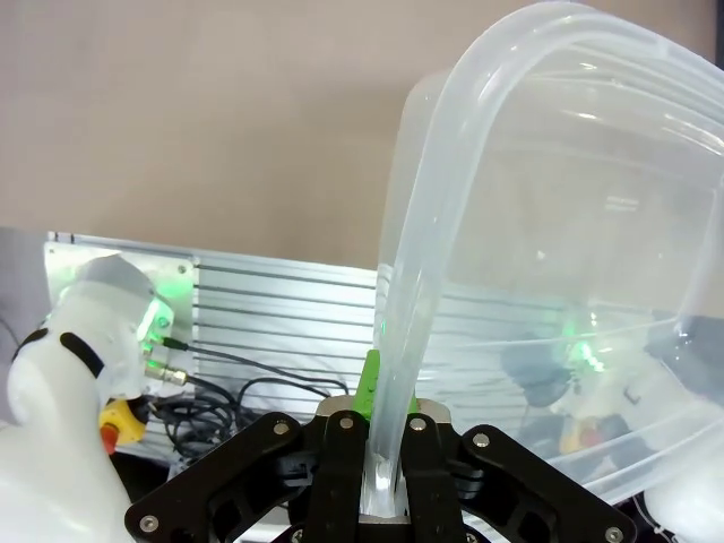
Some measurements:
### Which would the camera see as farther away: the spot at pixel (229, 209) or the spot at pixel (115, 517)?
The spot at pixel (229, 209)

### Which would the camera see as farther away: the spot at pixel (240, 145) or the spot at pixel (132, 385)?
The spot at pixel (132, 385)

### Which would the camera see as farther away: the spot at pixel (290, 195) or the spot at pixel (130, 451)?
The spot at pixel (130, 451)

